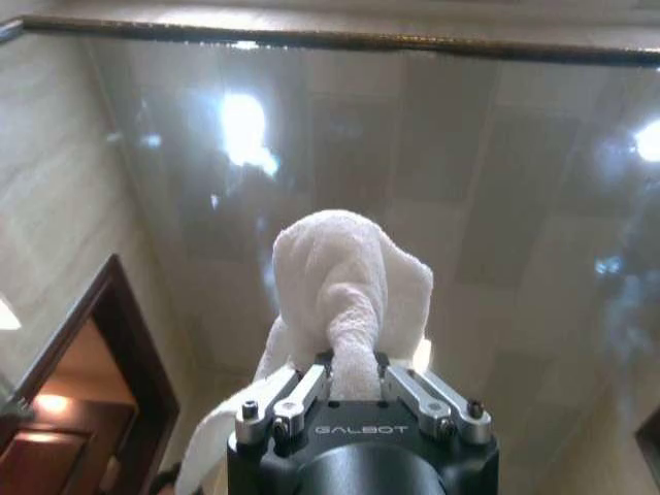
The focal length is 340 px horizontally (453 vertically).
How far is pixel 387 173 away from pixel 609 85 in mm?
635

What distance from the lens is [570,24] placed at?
86.0cm

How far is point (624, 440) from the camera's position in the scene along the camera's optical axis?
4.679ft

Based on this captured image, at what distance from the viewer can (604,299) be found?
127.0 centimetres

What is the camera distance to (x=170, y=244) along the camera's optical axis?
1388 millimetres

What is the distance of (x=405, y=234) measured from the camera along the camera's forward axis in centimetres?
122.9

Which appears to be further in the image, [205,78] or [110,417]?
[110,417]

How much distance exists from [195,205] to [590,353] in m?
1.681

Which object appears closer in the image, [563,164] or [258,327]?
[563,164]

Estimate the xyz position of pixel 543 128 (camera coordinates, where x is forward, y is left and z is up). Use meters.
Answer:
(0.997, -0.617, 0.277)

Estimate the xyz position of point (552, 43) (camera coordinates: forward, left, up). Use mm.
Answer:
(665, -428, 311)

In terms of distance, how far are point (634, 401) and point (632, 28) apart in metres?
1.154

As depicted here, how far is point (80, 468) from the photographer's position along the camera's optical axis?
50.69 inches

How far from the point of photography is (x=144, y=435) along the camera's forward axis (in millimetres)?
1436

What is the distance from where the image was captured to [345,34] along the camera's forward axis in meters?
0.703

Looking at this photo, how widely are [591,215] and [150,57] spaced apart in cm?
147.9
